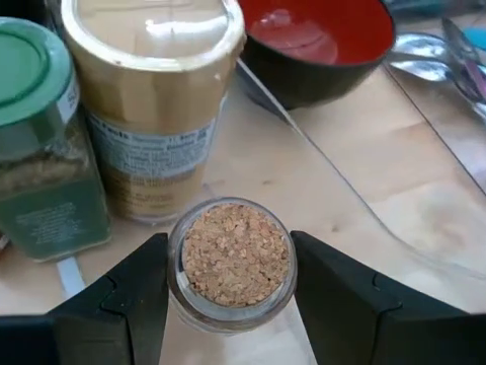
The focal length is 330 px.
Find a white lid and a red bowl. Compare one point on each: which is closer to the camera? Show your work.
White lid: at (145, 34), depth ≈ 9.6 cm
Red bowl: at (320, 41), depth ≈ 23.0 cm
Depths: 9.6 < 23.0
Answer: white lid
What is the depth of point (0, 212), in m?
0.108
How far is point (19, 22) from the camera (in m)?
0.093
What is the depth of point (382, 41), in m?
0.201
